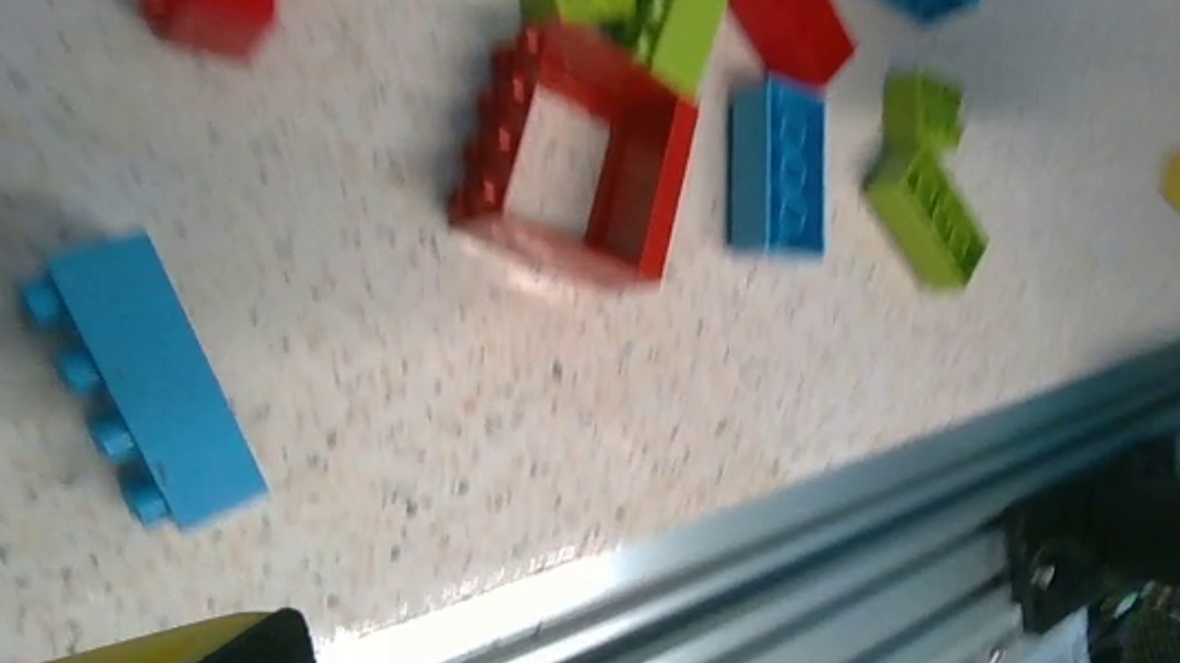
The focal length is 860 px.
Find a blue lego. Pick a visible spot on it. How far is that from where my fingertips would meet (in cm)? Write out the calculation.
Where the fingertips would meet: at (718, 659), depth ≈ 9.3 cm
Blue lego: at (164, 427), depth ≈ 18.3 cm
Ahead = object depth − fingertip depth = 18.3 − 9.3 = 9.0 cm
Right of the fingertips ≈ -11.8 cm
Down from the fingertips ≈ -1.6 cm
Distance = √(ahead² + right² + down²) = √(9.0² + (-11.8)² + (-1.6)²) = 14.9 cm
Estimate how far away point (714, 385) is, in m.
0.324
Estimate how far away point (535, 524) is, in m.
0.274
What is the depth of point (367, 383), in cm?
24.1
